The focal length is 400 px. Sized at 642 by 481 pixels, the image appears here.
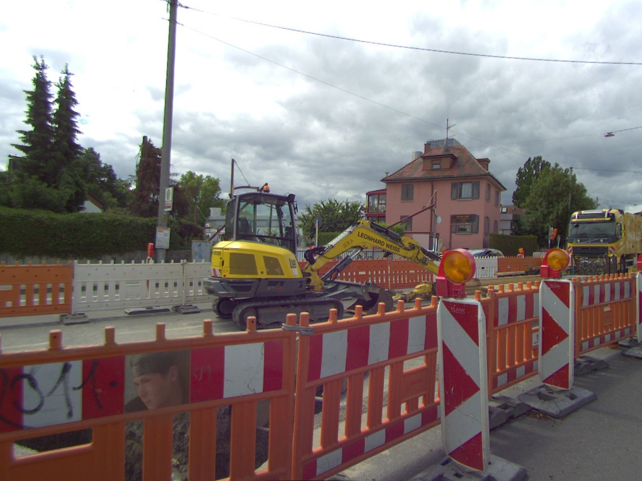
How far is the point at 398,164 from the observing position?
131ft

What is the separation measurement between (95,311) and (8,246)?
8455 millimetres

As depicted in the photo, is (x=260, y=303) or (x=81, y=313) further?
(x=81, y=313)

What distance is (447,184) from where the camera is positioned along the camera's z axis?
35880 millimetres

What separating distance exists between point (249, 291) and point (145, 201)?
1368 cm

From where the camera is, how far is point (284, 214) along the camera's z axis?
7961 mm

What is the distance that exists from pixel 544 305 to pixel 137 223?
15.5m

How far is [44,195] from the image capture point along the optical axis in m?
15.4

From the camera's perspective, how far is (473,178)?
3465 cm

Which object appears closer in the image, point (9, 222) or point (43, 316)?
point (43, 316)

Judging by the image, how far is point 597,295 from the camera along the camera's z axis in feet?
18.6

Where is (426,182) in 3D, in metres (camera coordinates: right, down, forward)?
(9.78, -5.13, 36.89)

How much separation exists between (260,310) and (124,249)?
1136 cm

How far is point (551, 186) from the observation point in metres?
44.8

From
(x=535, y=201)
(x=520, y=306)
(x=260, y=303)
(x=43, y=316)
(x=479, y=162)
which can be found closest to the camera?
(x=520, y=306)

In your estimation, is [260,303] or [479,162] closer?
[260,303]

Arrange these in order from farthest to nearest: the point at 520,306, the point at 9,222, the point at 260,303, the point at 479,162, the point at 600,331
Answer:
1. the point at 479,162
2. the point at 9,222
3. the point at 260,303
4. the point at 600,331
5. the point at 520,306

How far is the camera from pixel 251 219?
8.57 m

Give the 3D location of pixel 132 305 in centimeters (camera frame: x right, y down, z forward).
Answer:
(-402, 133, 835)

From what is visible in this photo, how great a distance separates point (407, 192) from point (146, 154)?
25106mm

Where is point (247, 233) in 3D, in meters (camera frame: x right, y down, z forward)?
(-1.42, -0.13, 7.60)

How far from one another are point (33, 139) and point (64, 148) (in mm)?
1374

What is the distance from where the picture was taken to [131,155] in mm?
18839
